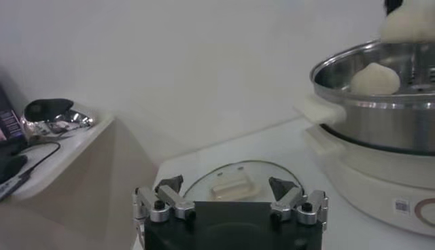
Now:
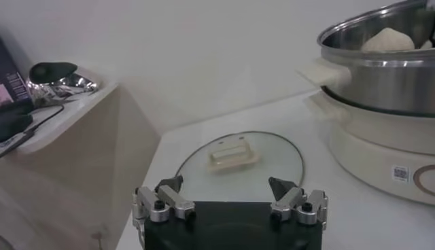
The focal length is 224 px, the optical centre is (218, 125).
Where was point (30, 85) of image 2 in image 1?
[24, 122]
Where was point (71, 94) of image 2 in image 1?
[66, 130]
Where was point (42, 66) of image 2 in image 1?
[38, 103]
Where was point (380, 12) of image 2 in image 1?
[366, 47]
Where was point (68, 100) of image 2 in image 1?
[64, 137]
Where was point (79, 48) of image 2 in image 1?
[76, 84]
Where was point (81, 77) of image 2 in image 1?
[77, 113]
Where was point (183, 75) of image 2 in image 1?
[179, 106]
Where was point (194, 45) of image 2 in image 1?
[189, 77]
